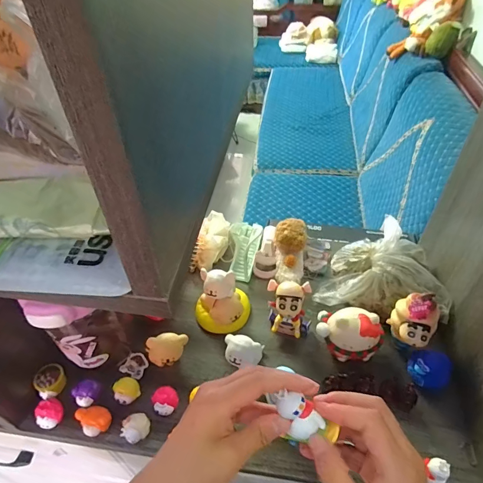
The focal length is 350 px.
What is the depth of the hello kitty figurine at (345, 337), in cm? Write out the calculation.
Edges: (316, 332), (384, 333)
Actual size ≈ 8.3 cm
Apparent size = √((384 - 316)² + (333 - 332)²) = 68 px
Depth = focal length × actual size / apparent size = 350 × 8.3 / 68 = 42.7 cm
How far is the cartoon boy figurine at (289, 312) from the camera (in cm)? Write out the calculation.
Edges: (289, 280), (289, 335)
Actual size ≈ 7.1 cm
Apparent size = 335 - 280 = 55 px
Depth = focal length × actual size / apparent size = 350 × 7.1 / 55 = 45.2 cm
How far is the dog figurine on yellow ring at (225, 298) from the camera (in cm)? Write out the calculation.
Edges: (221, 269), (221, 334)
Actual size ≈ 8.7 cm
Apparent size = 334 - 269 = 65 px
Depth = focal length × actual size / apparent size = 350 × 8.7 / 65 = 46.8 cm
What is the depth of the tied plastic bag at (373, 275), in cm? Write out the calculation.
Edges: (312, 298), (449, 298)
Actual size ≈ 19.2 cm
Apparent size = 449 - 312 = 137 px
Depth = focal length × actual size / apparent size = 350 × 19.2 / 137 = 49.1 cm
